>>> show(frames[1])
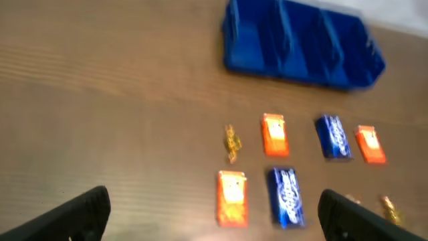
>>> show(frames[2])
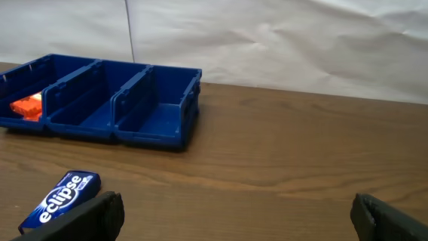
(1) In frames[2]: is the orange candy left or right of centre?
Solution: Left.
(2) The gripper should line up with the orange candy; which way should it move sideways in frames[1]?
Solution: Right.
